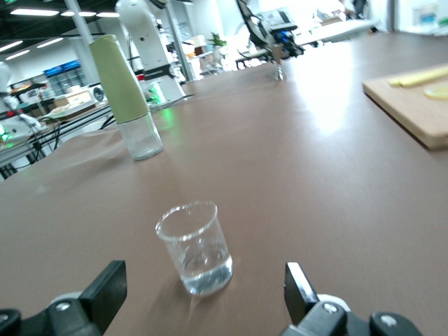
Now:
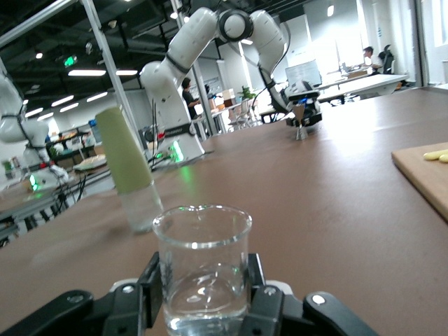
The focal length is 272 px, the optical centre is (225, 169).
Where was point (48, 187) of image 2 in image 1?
[20, 137]
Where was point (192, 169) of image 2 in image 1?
[174, 110]
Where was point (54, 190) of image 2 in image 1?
[27, 139]
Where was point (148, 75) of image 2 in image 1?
[124, 9]
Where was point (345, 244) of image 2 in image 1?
[325, 148]
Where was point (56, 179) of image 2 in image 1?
[28, 127]
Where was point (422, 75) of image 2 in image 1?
[393, 21]
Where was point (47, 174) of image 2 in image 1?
[16, 123]
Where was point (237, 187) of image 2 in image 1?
[225, 120]
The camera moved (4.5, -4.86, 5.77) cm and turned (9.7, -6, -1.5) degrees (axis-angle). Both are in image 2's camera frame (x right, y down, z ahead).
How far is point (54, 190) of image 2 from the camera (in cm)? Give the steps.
Match in image 1: (27, 139)
Lens distortion: small
With the camera's turn undone = (27, 139) rotated by (-9.7, 6, 1.5) degrees = (69, 181)
Parallax in x = 69 - 54 = 15 px
Pixels from centre = 69 - 225 = -156 px
Depth = (focal length * move right - pixels from centre * move ahead) / parallax = (272 * 4.5 - (-156) * 5.77) / 15 = (1224 - (-900.12)) / 15 = 2124.12 / 15 = 141.6 cm
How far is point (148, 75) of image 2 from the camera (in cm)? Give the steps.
Match in image 1: (124, 9)
Lens distortion: small
With the camera's turn undone = (124, 9) rotated by (-9.7, 6, 1.5) degrees = (165, 68)
Parallax in x = 165 - 148 = 17 px
Pixels from centre = 165 - 225 = -60 px
Depth = (focal length * move right - pixels from centre * move ahead) / parallax = (272 * 4.5 - (-60) * 5.77) / 17 = (1224 - (-346.2)) / 17 = 1570.2 / 17 = 92.4 cm
